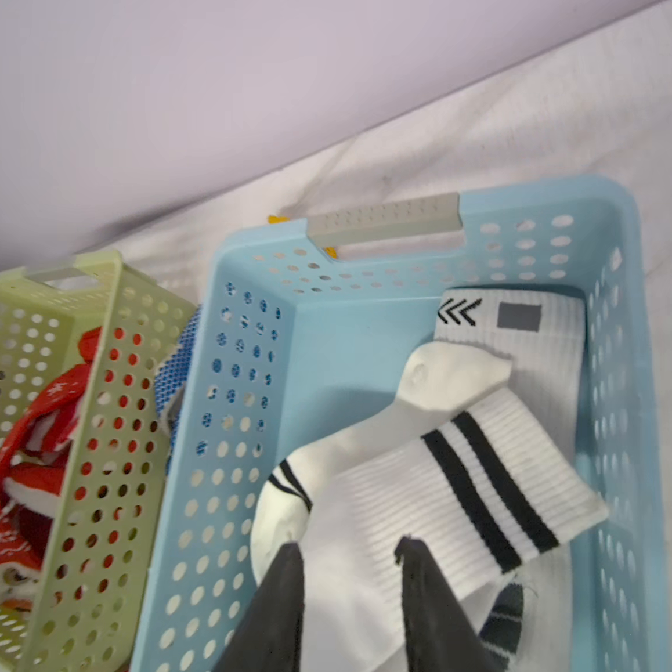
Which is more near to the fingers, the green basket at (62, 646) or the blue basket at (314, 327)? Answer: blue basket
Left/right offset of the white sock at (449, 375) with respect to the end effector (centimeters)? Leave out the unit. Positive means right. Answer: 5.6
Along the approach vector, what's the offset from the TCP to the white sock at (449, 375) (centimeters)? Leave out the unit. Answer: 12.8
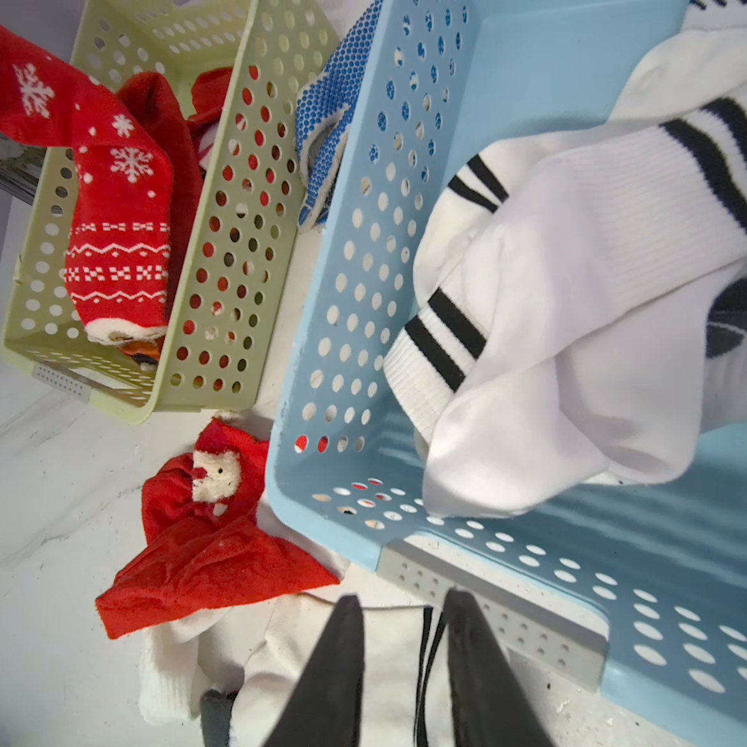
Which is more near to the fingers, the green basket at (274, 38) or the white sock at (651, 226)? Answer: white sock
